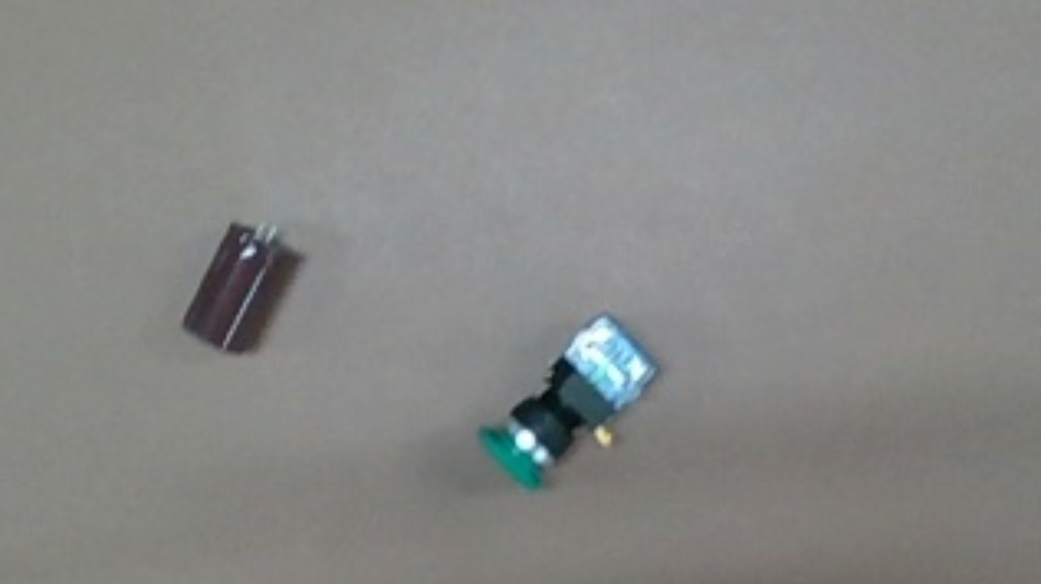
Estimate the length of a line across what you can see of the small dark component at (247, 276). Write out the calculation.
True size ≈ 5.6 cm
Edge pixels: (213, 345), (272, 228)
Size in pixels = √((272 - 213)² + (345 - 228)²) = 131 px
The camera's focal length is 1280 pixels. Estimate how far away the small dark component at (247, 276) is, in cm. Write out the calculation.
Depth = focal length · true size / size in pixels = 1280 · 5.6 / 131 = 54.7 cm
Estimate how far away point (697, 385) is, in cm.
56.3
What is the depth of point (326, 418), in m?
0.573
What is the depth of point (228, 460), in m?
0.578
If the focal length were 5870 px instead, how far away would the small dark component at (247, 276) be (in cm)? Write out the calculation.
Depth = focal length · true size / size in pixels = 5870 · 5.6 / 131 = 250.9 cm
